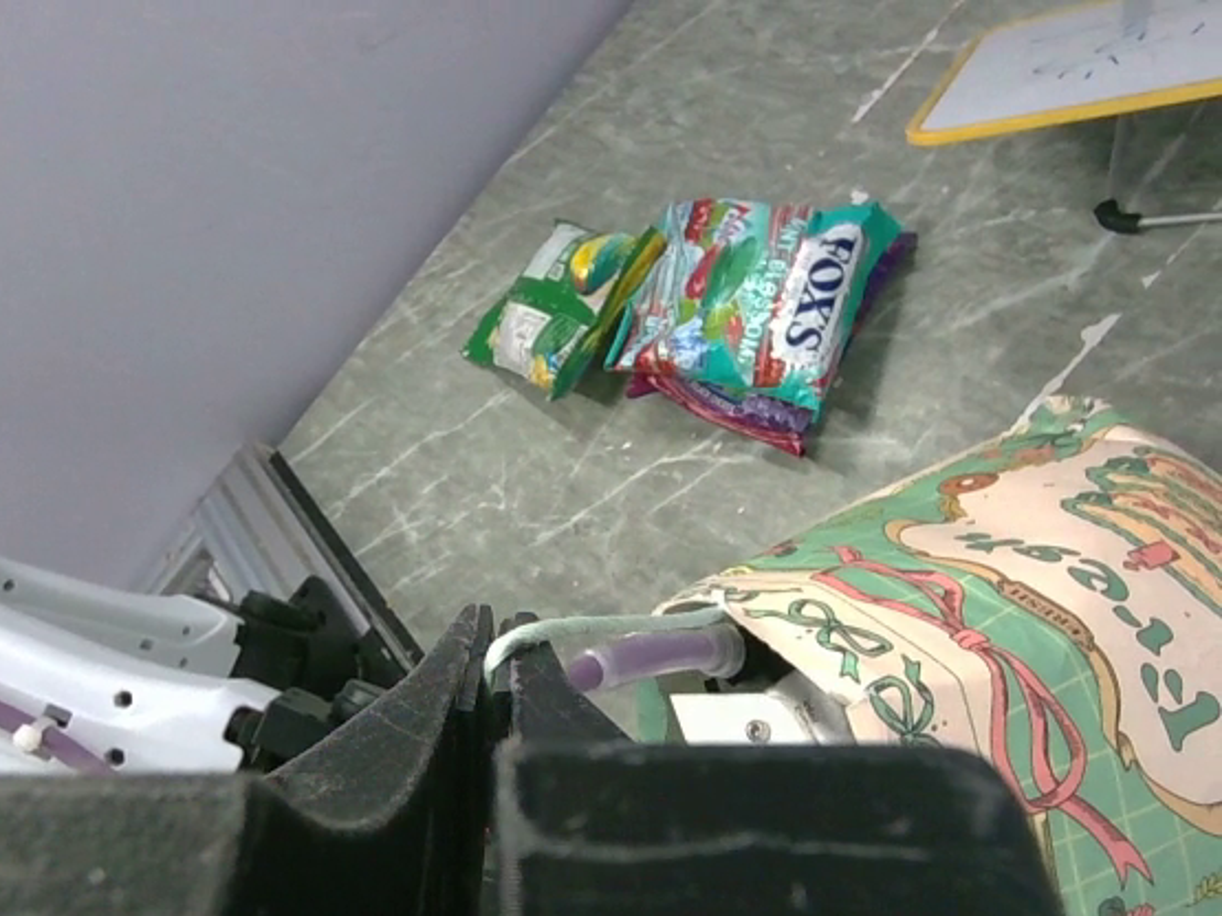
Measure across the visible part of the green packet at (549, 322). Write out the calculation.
Physical span ~ 11.3 cm
Edges: (519, 375), (600, 234)
Span in pixels = sqrt((600 - 519)**2 + (375 - 234)**2) = 163 px
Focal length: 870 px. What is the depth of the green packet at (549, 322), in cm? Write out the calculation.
Distance = focal length * physical span / span in pixels = 870 * 11.3 / 163 = 60.3 cm
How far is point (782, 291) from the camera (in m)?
0.495
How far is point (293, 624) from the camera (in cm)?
58.3
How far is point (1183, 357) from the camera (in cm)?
43.3
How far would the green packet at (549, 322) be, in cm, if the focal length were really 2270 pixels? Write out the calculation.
Distance = focal length * physical span / span in pixels = 2270 * 11.3 / 163 = 157.4 cm
